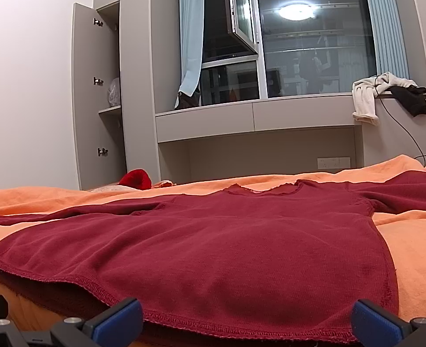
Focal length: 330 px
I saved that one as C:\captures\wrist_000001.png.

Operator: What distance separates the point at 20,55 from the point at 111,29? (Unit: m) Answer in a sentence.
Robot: The segment joining the point at 20,55 and the point at 111,29 has a length of 0.99 metres.
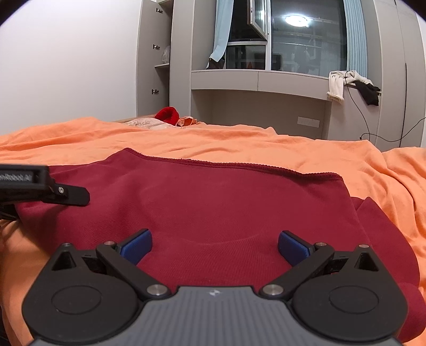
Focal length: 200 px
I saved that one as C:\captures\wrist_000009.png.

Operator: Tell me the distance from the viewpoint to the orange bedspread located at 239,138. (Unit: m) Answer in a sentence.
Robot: Relative to the camera, the orange bedspread located at 239,138 sits at a depth of 0.54 metres.
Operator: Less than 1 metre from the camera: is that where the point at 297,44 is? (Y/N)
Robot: N
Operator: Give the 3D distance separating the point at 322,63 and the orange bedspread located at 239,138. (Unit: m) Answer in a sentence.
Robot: The distance from the point at 322,63 to the orange bedspread located at 239,138 is 2.20 metres.
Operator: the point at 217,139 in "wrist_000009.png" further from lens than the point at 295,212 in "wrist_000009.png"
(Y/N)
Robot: Y
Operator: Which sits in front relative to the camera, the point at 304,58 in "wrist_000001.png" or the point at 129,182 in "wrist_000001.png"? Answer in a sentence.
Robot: Depth-wise, of the point at 304,58 in "wrist_000001.png" and the point at 129,182 in "wrist_000001.png", the nearer is the point at 129,182 in "wrist_000001.png".
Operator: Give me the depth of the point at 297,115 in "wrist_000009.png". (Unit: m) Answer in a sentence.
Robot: The estimated depth of the point at 297,115 in "wrist_000009.png" from the camera is 1.91 metres.
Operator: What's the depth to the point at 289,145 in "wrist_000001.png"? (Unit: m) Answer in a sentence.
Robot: The point at 289,145 in "wrist_000001.png" appears at a camera distance of 2.40 metres.
